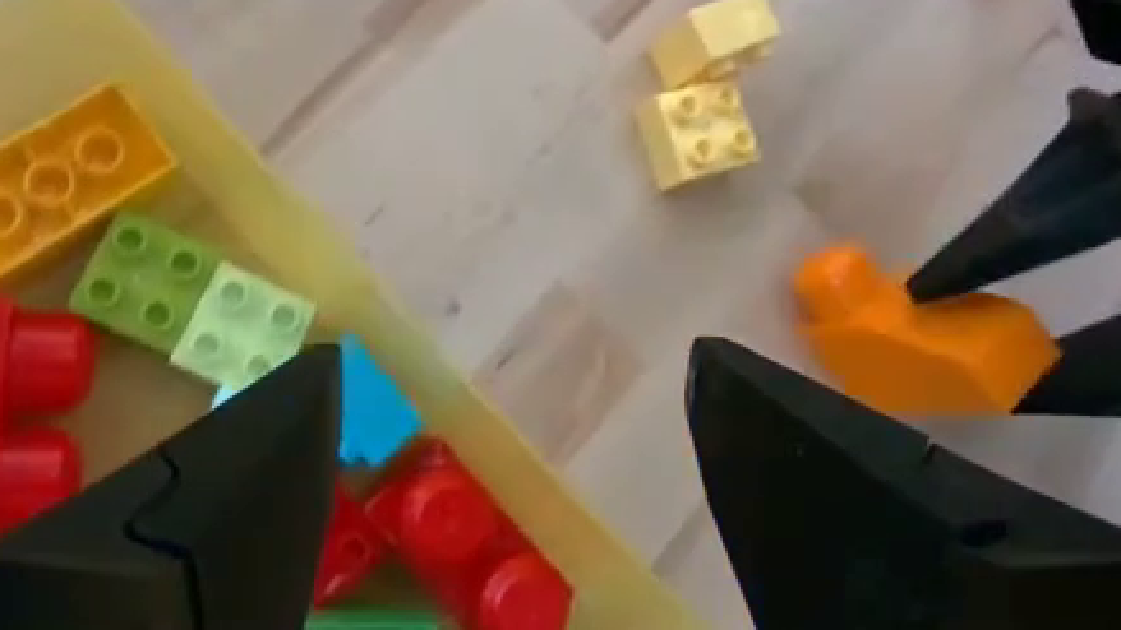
<question>Reading the image from left to right, which do you come to first, the orange block at pixel (956, 353) or the green block at pixel (149, 269)?</question>
<answer>the green block</answer>
<question>From the camera's view, to catch the orange block at pixel (956, 353) before it topples sideways into the green block at pixel (149, 269), put the support on its right or left side?</question>
<answer>left</answer>
